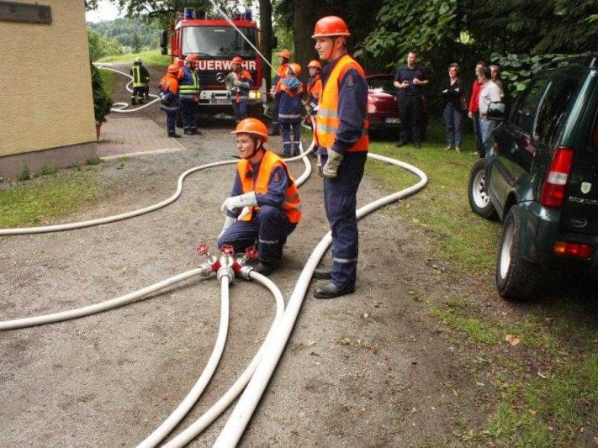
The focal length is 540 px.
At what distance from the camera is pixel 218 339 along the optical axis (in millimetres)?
3500

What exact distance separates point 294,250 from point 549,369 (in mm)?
2623

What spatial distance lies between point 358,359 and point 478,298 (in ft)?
4.69

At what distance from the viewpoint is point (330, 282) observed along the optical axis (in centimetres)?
431

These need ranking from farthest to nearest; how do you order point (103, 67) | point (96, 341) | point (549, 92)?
point (103, 67)
point (549, 92)
point (96, 341)

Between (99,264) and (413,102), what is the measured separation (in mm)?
7415

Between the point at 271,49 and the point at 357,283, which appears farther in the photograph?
the point at 271,49

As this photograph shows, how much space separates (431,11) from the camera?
1068 cm

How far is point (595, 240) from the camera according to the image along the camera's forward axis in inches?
136

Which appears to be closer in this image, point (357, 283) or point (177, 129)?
point (357, 283)

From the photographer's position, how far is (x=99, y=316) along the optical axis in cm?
404

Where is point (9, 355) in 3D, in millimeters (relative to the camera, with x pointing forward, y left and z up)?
(3558, 1902, -868)

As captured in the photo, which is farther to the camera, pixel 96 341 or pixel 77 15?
pixel 77 15

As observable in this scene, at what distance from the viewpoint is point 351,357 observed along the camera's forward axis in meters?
3.48

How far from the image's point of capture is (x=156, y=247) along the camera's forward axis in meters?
5.45

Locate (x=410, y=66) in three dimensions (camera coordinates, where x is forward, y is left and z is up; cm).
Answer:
(1052, -214, 303)

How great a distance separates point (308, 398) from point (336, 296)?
4.28 feet

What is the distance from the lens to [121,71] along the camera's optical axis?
98.3 ft

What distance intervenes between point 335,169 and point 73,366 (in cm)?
218

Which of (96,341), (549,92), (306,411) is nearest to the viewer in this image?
(306,411)

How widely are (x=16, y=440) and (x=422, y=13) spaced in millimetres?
10713

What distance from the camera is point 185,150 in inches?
408

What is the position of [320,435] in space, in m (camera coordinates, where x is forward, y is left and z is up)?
(2.79, -0.11, -1.09)
